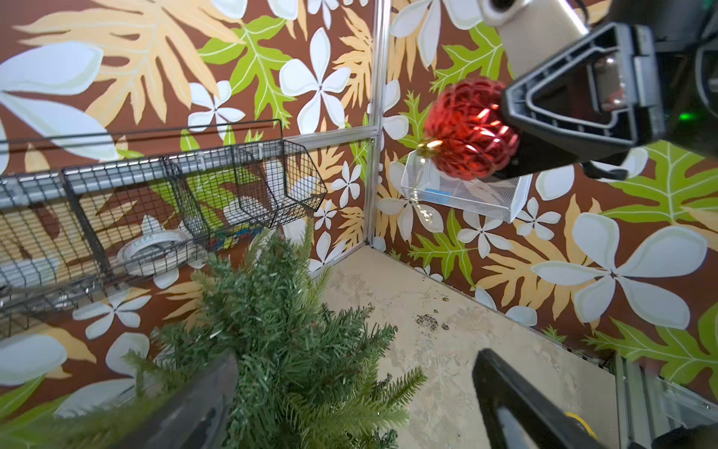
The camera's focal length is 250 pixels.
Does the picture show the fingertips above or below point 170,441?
above
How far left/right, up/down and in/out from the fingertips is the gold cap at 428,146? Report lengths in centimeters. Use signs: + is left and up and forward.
(-4.1, 5.9, 8.5)
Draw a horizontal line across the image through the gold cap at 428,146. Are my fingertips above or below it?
below
